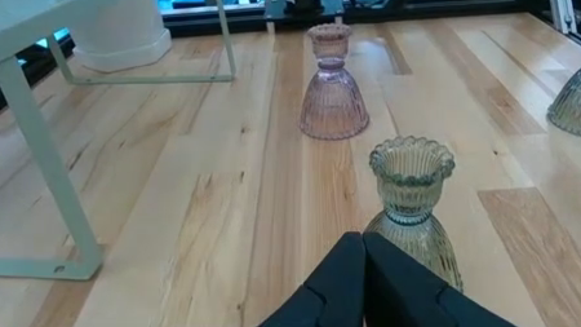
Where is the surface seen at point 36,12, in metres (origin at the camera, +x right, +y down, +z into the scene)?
(-0.135, -0.080, 0.238)

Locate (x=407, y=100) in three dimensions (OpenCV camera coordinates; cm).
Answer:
(12.7, -6.8, 44.7)

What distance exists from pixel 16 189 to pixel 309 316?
0.398m

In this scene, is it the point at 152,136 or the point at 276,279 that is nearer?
the point at 276,279

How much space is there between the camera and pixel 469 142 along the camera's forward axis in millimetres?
367

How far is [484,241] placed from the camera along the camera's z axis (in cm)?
26.6

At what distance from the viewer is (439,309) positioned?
0.063m

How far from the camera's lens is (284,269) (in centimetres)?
26.7

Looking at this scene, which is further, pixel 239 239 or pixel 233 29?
pixel 233 29

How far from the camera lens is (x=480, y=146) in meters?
0.359

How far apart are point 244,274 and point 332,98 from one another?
0.666 ft

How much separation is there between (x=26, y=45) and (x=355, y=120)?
0.267 meters

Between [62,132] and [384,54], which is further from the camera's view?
[384,54]

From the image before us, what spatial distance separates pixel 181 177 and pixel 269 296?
157 millimetres

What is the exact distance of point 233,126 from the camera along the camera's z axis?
1.436 feet

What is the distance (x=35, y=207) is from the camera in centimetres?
35.5

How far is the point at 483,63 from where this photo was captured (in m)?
0.512
